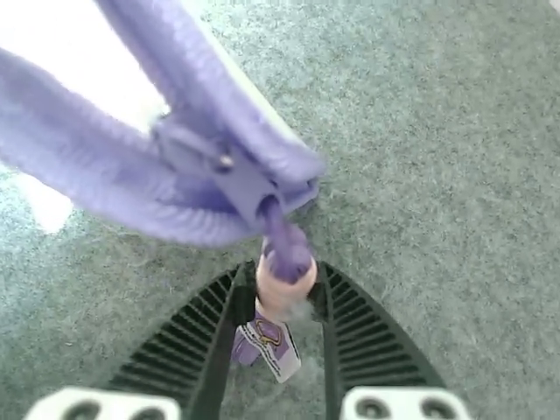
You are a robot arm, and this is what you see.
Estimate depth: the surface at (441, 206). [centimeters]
26.2 cm

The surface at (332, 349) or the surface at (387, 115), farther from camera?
the surface at (387, 115)

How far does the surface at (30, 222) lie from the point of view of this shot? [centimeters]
21.7 cm

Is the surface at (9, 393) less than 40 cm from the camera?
yes

